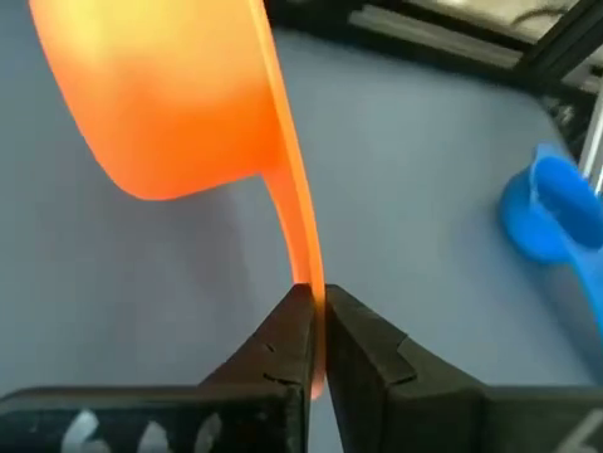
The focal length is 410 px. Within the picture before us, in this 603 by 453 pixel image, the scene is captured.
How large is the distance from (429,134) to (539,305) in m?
0.12

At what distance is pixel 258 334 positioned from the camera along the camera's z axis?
76 mm

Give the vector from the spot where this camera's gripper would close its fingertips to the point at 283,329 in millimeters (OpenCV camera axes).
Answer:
(-8, -1, -33)

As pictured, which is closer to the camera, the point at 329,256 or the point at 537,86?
the point at 329,256

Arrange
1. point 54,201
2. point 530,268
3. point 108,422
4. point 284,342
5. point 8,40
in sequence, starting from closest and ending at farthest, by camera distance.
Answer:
point 108,422 < point 284,342 < point 54,201 < point 8,40 < point 530,268

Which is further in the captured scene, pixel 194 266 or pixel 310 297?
pixel 194 266

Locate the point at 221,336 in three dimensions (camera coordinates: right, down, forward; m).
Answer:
(-0.027, 0.037, 0.135)

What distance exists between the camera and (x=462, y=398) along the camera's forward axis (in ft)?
0.13

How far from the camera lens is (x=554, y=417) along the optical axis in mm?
37

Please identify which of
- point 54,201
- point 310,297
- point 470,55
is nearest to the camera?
point 310,297

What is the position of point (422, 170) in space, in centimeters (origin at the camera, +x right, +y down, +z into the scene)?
(6.8, -3.1, 23.3)

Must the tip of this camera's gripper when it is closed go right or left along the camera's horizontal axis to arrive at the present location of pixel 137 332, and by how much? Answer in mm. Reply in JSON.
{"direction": "left", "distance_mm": 55}

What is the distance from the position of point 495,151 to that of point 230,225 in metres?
0.21

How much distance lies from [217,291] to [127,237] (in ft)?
0.12

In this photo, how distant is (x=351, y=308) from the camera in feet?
0.29

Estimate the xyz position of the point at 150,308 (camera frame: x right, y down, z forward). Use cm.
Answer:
(-4.9, 2.7, 12.8)

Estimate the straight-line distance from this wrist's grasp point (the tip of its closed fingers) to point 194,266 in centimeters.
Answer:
5.4

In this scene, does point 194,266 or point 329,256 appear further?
point 329,256

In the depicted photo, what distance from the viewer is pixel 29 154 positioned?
13.6 centimetres

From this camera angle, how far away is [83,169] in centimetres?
14.2

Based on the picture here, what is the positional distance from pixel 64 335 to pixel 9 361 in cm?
1.5

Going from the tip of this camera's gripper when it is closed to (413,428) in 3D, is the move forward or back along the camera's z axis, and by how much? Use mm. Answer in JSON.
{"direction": "back", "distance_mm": 61}

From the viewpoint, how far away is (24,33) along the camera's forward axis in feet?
0.53

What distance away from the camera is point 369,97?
24.7cm

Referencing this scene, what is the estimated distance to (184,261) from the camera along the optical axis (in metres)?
0.14

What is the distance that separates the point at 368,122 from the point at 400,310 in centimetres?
11.1

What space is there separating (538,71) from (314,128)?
0.804ft
